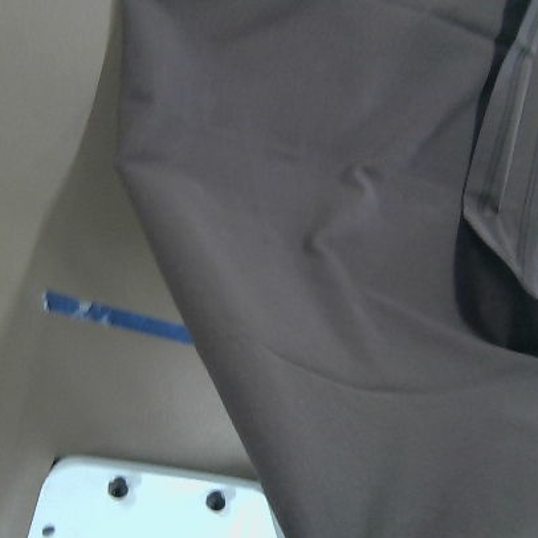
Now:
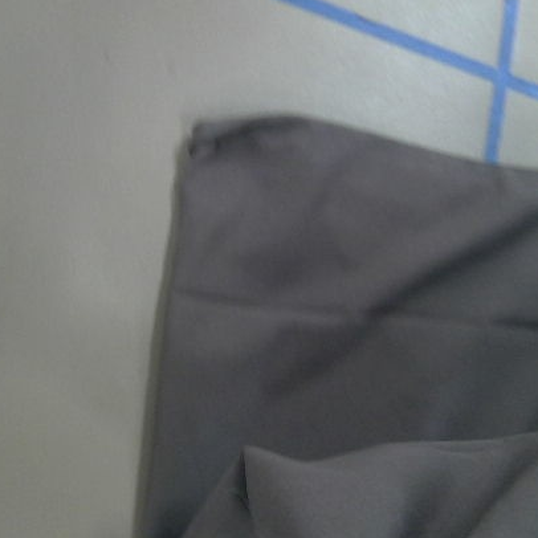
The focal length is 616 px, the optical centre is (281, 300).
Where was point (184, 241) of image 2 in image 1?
out of view
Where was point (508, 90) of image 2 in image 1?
out of view
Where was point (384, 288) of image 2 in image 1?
out of view
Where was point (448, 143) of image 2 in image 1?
out of view
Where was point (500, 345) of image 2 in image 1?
[436, 35]
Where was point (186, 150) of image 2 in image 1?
out of view
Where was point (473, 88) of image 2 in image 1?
out of view
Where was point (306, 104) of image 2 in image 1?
out of view
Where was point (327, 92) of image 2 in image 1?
out of view
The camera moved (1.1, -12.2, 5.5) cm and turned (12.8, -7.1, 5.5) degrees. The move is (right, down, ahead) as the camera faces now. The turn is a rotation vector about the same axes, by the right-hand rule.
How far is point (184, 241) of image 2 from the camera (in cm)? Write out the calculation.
Same point in image 1: out of view, so can't triangulate
Depth by eye ≈ 32.7 cm
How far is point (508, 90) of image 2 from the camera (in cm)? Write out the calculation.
Same point in image 1: out of view, so can't triangulate
Depth by eye ≈ 39.4 cm
